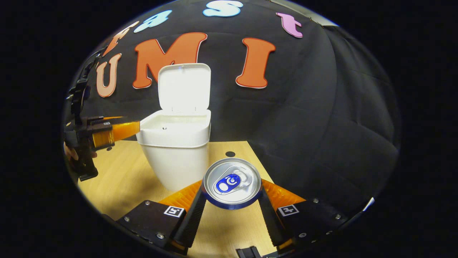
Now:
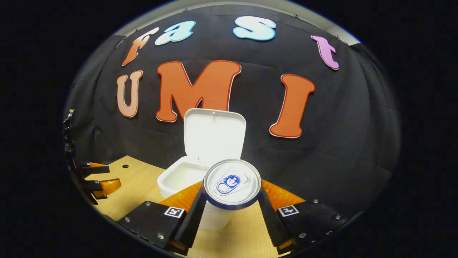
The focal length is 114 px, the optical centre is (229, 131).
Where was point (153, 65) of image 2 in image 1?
[131, 46]
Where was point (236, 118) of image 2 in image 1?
[202, 67]
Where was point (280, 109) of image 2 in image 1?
[243, 64]
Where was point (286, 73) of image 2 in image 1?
[247, 37]
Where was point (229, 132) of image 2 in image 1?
[196, 80]
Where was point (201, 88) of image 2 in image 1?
[173, 54]
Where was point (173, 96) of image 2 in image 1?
[148, 65]
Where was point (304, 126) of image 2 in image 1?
[268, 78]
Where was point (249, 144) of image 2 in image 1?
[219, 98]
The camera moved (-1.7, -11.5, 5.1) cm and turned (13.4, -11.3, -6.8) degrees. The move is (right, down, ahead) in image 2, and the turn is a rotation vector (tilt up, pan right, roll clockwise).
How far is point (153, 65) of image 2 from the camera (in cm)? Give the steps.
In image 1: (131, 46)
Lens distortion: too large to triangulate
Estimated depth ~ 33.3 cm
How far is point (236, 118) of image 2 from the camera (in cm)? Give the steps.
In image 1: (202, 67)
Lens distortion: too large to triangulate
Estimated depth ~ 31.1 cm
